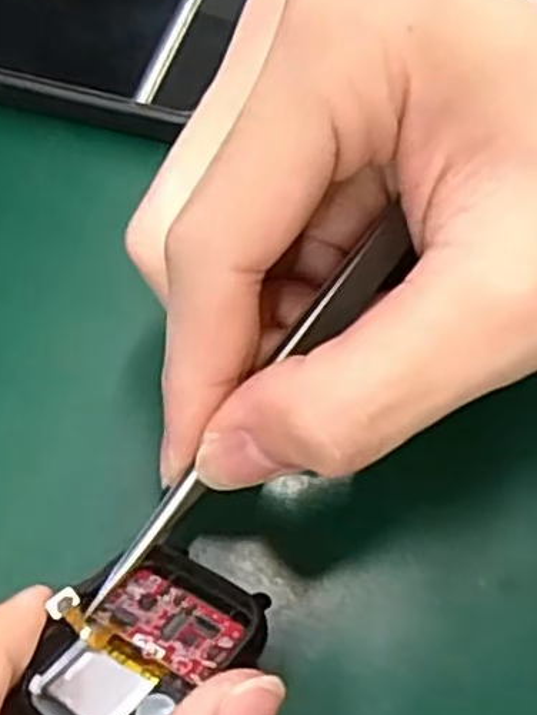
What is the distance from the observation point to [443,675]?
0.182m

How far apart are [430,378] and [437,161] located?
3.8 centimetres

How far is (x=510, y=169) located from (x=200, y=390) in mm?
67

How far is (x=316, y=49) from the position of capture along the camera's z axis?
0.146 meters

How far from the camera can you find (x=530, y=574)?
19.1 centimetres

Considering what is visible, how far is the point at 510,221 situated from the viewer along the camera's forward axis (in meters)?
0.154

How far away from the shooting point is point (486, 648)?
0.606ft

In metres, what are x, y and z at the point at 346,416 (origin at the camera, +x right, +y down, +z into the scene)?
(0.013, 0.010, 0.149)

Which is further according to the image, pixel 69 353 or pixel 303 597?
pixel 69 353

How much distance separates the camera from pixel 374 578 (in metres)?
0.192

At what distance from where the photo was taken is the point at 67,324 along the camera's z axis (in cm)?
21.7

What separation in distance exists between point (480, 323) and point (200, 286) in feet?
0.156

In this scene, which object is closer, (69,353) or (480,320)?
(480,320)

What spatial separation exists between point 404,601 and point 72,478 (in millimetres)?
78

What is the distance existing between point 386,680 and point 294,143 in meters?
0.108

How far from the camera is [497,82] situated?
6.05 inches

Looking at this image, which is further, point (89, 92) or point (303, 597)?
point (89, 92)

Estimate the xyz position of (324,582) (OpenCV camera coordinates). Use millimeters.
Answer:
(12, 49, 192)

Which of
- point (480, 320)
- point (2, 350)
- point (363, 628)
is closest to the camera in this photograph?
point (480, 320)

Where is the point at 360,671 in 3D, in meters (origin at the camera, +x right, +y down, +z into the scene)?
(0.019, 0.064, 0.183)

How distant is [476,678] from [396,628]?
0.018 meters

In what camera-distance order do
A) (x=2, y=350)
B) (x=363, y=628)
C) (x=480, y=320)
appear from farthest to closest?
1. (x=2, y=350)
2. (x=363, y=628)
3. (x=480, y=320)

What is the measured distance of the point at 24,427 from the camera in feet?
0.671
